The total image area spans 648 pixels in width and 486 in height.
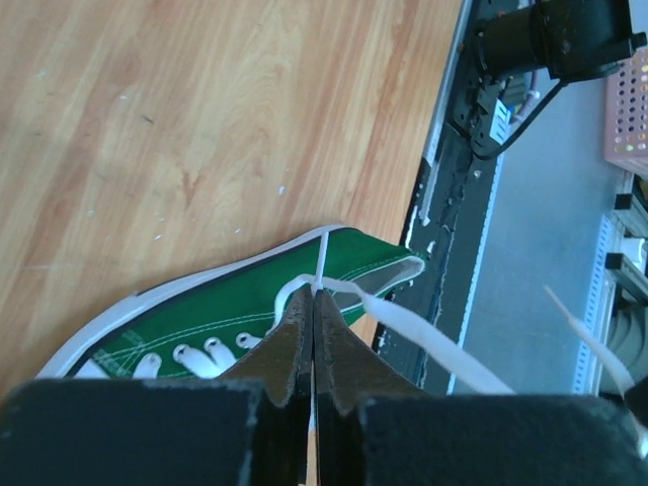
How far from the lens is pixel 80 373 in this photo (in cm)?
21.0

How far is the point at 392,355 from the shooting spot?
0.409m

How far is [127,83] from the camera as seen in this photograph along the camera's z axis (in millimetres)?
250

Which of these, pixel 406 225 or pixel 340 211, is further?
pixel 406 225

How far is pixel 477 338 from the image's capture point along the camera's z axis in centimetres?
49.6

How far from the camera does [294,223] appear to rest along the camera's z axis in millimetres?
330

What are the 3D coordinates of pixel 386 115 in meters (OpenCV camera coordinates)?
(0.055, -0.113, 0.390)

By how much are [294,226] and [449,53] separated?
262 millimetres

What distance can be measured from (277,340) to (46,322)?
0.622 ft

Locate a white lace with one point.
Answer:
(406, 330)

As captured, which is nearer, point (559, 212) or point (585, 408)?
point (585, 408)

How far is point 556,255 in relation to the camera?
2.050ft

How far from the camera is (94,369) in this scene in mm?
213

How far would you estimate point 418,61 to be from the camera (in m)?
0.417

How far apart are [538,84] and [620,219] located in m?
0.381

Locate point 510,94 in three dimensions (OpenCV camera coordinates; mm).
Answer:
(227, -180, 534)

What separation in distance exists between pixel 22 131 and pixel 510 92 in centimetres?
51.0

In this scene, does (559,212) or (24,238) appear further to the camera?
(559,212)
